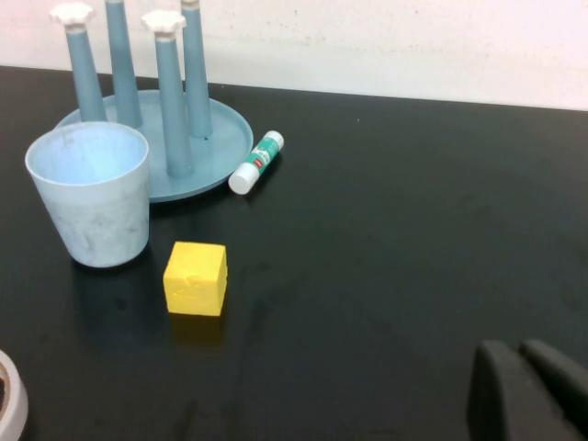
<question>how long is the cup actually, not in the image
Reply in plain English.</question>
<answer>0.100 m.</answer>
